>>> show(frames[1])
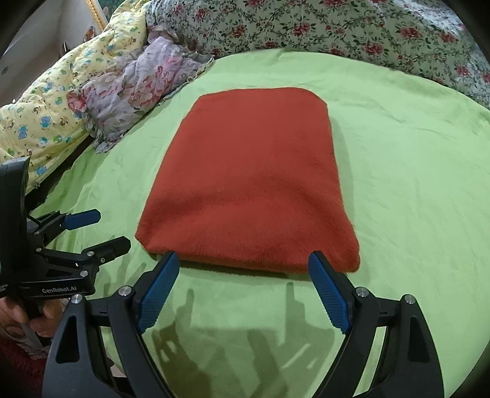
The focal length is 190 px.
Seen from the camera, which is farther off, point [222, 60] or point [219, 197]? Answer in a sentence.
Point [222, 60] is deeper.

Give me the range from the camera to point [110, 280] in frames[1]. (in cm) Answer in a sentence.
Point [110, 280] in frames[1] sits about 22.2 cm away.

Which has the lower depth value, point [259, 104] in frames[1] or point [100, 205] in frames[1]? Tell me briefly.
Point [259, 104] in frames[1], it seems.

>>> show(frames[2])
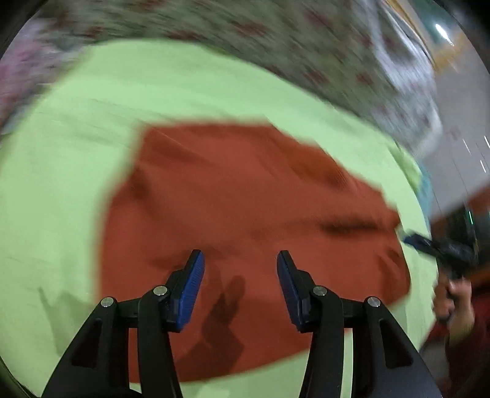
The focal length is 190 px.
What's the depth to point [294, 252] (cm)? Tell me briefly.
Close to 19.1 cm.

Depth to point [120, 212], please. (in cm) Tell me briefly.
Maybe 14.4 cm.

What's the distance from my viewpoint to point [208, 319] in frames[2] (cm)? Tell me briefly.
Roughly 14.0 cm from the viewpoint.

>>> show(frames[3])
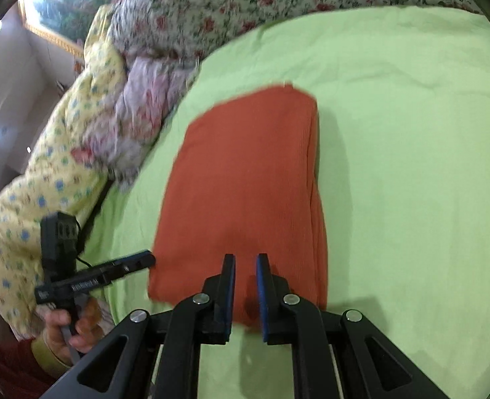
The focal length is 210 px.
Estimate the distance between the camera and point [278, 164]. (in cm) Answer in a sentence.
I'd estimate 17.6 cm.

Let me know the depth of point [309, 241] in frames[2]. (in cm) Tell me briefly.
20.4 cm from the camera.

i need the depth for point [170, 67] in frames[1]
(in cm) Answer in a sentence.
Its depth is about 41.1 cm.

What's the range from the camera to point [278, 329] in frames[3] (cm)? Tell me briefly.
Maybe 6.2 cm.

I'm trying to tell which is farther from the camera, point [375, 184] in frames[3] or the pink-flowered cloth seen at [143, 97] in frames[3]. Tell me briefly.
The pink-flowered cloth seen at [143, 97] in frames[3], by depth.

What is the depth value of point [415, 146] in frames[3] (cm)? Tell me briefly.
About 13.7 cm.

